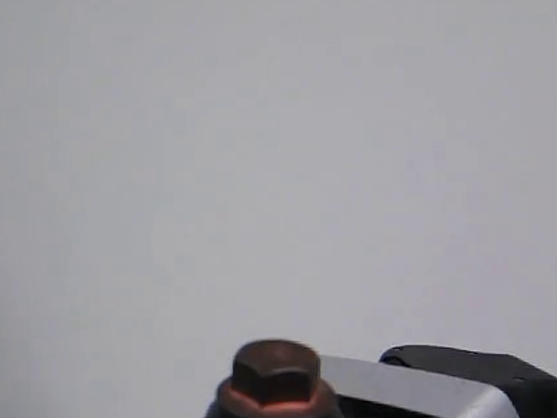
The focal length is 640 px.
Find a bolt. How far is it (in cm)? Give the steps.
Pixel: (273, 371)
Edges: (232, 372), (319, 372)
Apparent size = 319 - 232 = 87 px
Real size ~ 1.4 cm
Depth = focal length * real size / apparent size = 640 * 1.4 / 87 = 10.3 cm
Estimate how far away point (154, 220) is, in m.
0.753
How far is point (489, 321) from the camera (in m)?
0.625
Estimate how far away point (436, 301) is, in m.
0.639
